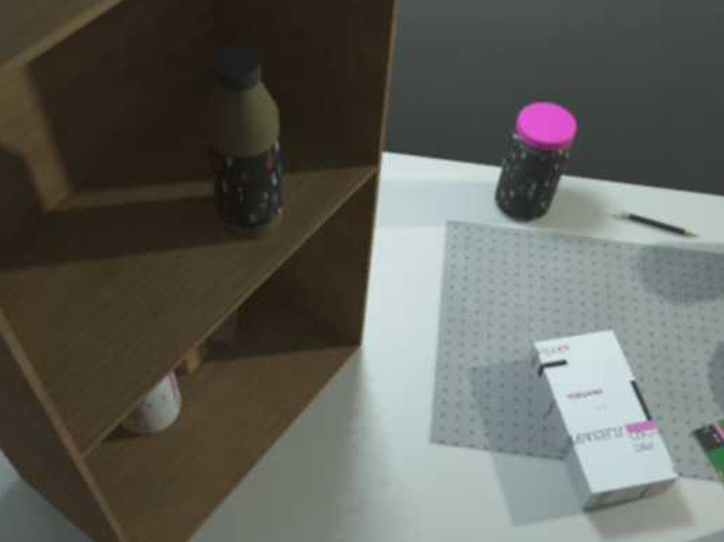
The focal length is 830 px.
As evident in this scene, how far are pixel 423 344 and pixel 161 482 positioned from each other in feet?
1.045

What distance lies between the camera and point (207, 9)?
0.681 metres

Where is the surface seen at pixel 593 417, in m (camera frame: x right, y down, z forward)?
(0.234, 0.148, 0.849)

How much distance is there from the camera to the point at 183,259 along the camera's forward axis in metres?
0.624

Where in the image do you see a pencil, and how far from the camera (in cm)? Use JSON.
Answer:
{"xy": [656, 223], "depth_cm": 104.8}

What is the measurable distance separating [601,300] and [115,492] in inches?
22.84

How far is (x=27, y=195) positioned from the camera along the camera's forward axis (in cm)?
61.8

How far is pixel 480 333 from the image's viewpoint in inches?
37.24

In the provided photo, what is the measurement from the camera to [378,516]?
0.816 metres

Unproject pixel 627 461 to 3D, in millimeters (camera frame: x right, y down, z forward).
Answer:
(259, 187, 822)

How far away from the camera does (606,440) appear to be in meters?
0.834

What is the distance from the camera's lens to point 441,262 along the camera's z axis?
1.004 metres

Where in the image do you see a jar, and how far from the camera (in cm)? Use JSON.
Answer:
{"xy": [534, 160], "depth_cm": 95.7}

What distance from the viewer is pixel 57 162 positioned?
62.7 centimetres
